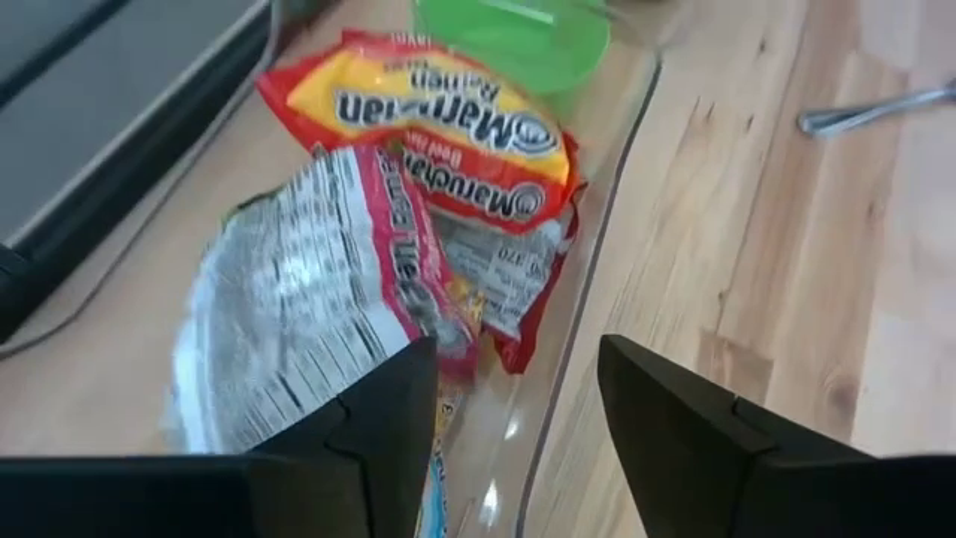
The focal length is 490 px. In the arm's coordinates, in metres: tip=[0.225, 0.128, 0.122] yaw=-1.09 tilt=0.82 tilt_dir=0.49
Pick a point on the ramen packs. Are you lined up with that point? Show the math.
Ramen packs: at (435, 166)
Where the gripper would land, going straight down: (503, 443)
Error right in the image ≈ -0.028 m
Error up in the image ≈ 0.090 m
Image right, in the arm's axes = (cos(yaw), sin(yaw)) = (cos(-1.09), sin(-1.09)) = (0.462, -0.887)
Image up, in the arm's axes = (-sin(yaw), cos(yaw)) = (0.887, 0.462)
Move = error right · image right + error up · image up = -0.028 · (0.462, -0.887) + 0.090 · (0.887, 0.462) = (0.067, 0.066) m
Target = tip + move = (0.225, 0.128) + (0.067, 0.066) = (0.292, 0.194) m
Distance to move = √(0.067² + 0.066²) = 0.094 m
Lined up (within 0.02 m)? 0.094 ≥ 0.02, so no
